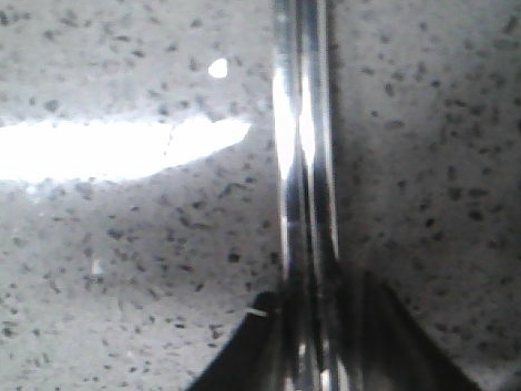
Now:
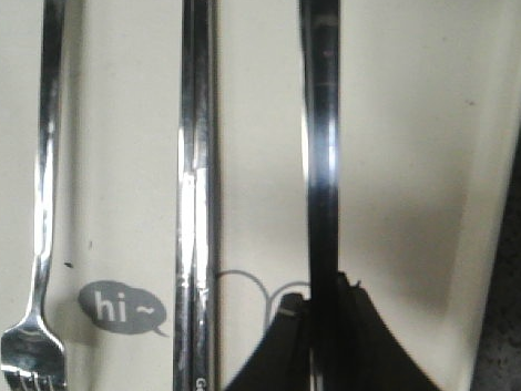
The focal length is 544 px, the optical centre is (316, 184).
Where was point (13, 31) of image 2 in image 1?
out of view
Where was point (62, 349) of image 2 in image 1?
out of view
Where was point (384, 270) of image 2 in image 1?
out of view
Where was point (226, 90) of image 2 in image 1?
out of view
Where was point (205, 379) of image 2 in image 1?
out of view
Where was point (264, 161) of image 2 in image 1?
out of view
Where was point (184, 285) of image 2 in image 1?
out of view
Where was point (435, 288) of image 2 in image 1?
out of view
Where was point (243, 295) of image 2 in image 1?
out of view
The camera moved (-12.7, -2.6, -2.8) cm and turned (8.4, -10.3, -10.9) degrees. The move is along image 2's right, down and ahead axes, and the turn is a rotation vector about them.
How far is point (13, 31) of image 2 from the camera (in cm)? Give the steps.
Same point in image 1: out of view, so can't triangulate
Depth ≈ 17.6 cm
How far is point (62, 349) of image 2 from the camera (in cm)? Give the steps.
Same point in image 1: out of view, so can't triangulate
Depth ≈ 17.4 cm
